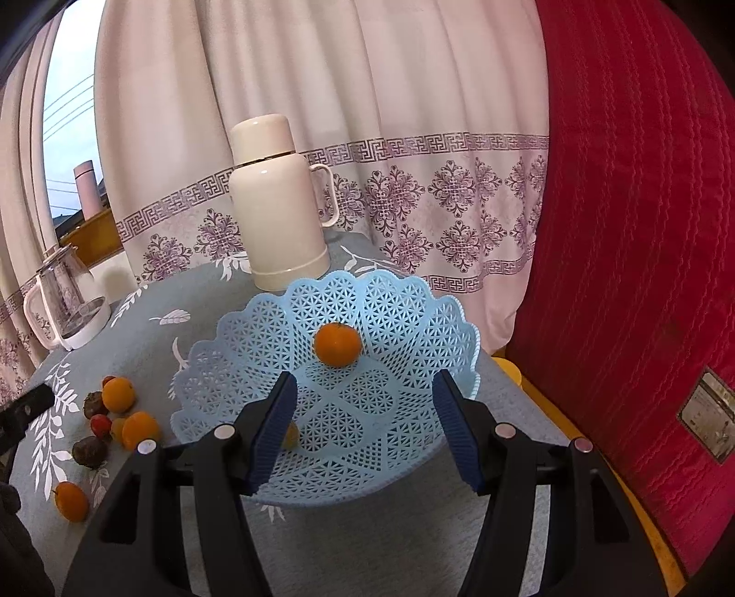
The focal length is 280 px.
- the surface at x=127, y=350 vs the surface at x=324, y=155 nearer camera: the surface at x=127, y=350
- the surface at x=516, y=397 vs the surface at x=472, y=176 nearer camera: the surface at x=516, y=397
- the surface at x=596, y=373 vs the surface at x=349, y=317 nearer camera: the surface at x=349, y=317
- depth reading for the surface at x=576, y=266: 0.718 m
